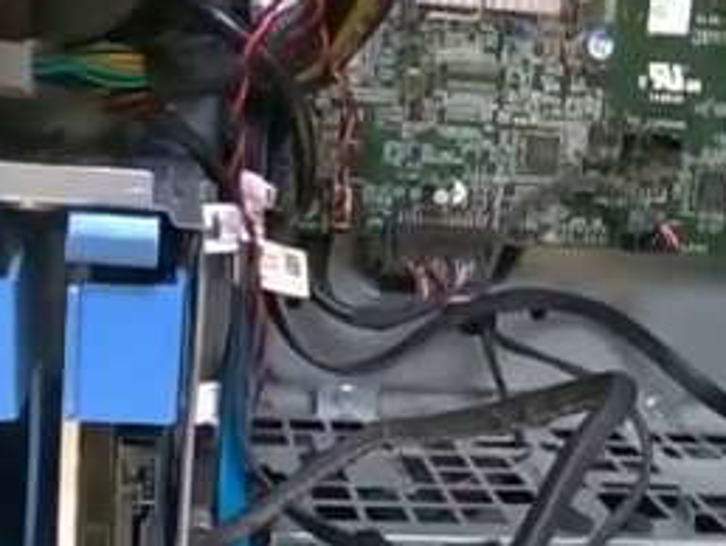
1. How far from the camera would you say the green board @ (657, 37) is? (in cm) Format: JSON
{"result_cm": 34.8}
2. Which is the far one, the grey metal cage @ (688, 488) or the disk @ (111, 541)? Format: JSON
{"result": "grey metal cage"}
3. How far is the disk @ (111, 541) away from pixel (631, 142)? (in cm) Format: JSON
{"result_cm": 21.1}
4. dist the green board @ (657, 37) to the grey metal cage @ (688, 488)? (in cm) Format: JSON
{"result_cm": 13.6}
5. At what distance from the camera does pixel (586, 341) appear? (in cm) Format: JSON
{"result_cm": 37.9}
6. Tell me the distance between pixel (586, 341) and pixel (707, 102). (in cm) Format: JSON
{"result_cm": 8.7}
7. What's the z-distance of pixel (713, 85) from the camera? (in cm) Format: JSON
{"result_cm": 35.5}
